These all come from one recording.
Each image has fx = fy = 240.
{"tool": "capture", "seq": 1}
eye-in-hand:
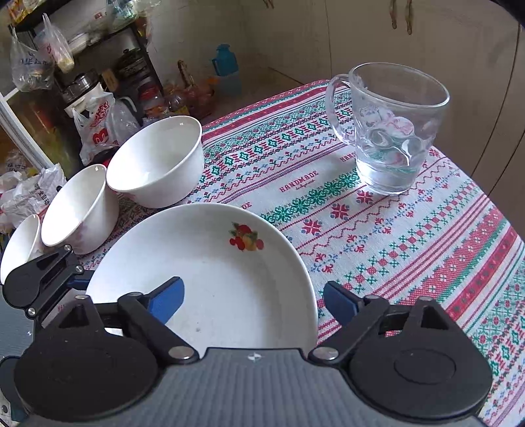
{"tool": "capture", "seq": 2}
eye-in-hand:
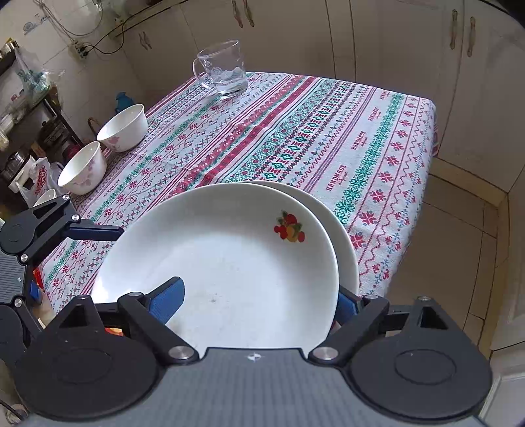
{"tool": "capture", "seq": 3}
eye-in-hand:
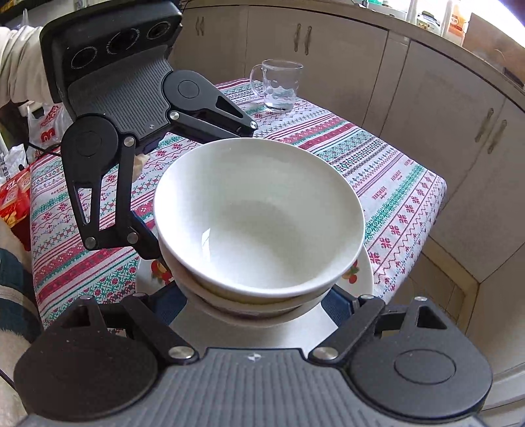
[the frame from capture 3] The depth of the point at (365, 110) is 33.3 inches.
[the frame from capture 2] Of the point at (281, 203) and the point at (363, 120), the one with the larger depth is the point at (363, 120).
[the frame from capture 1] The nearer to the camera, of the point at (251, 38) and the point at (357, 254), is the point at (357, 254).
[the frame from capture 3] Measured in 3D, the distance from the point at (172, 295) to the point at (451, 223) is 42.6 inches.
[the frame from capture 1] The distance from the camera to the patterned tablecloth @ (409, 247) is 6.4 inches.
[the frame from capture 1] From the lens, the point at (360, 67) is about 6.0 inches away.
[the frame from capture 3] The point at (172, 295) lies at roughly 4.2 inches from the camera.
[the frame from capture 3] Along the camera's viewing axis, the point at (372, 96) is 31.0 inches out.
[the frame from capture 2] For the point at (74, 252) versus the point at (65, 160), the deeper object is the point at (65, 160).
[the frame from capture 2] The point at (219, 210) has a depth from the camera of 7.2 inches.
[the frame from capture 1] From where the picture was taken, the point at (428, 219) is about 6.8 inches away.
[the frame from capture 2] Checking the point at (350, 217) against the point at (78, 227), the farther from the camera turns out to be the point at (350, 217).
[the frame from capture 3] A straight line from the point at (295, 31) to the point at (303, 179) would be 43.3 inches long.
